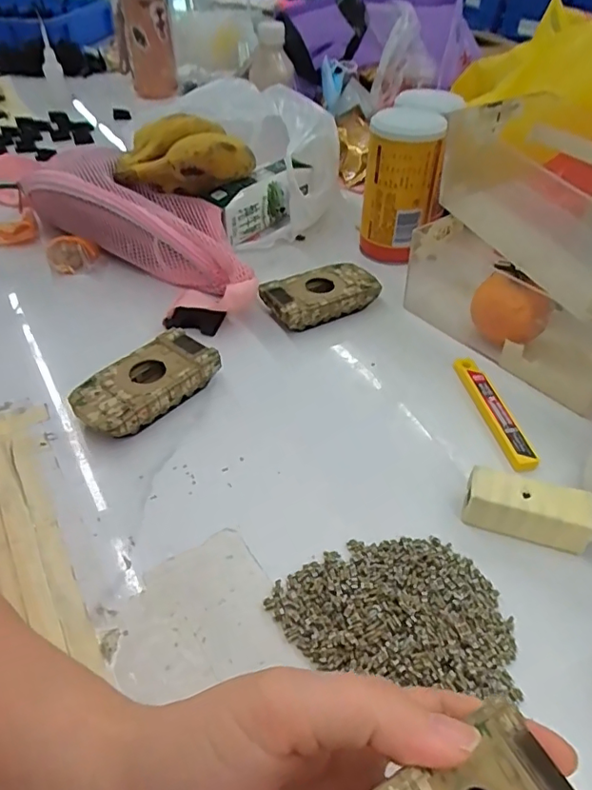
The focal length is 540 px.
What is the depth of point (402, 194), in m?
0.467
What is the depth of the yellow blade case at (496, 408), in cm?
36.8
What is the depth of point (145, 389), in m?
0.357
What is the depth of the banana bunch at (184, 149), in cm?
49.8
